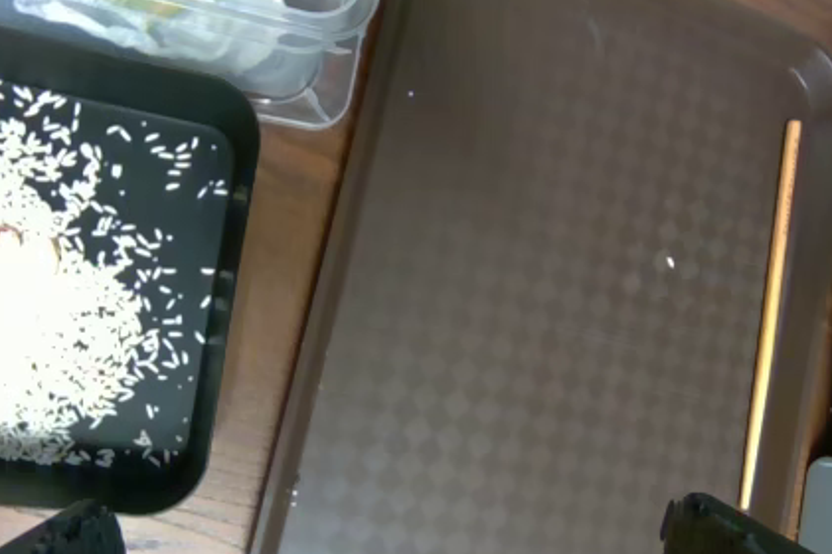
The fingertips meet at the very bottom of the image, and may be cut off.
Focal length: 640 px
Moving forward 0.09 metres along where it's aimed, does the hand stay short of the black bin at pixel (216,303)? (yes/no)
Yes.

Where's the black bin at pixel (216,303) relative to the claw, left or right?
Left.

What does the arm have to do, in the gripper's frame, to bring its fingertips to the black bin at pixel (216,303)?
Left 0.083 metres; down 0.065 metres; forward 0.208 metres.

